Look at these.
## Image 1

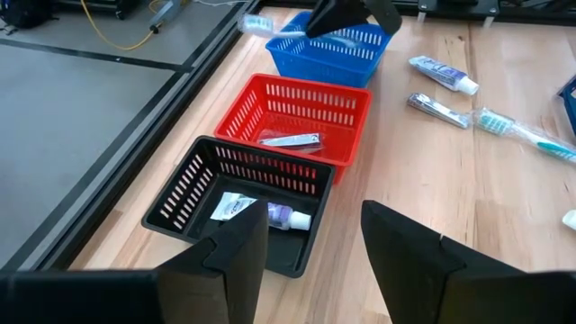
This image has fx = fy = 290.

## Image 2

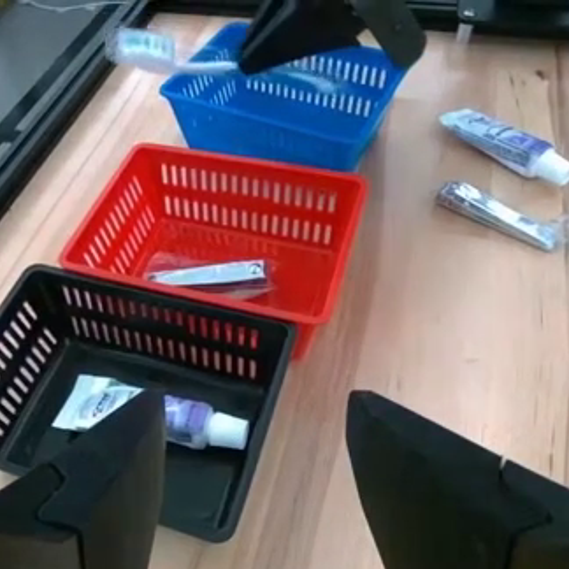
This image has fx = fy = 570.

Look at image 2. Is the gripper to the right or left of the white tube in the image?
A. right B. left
B.
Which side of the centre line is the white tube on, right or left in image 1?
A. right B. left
A.
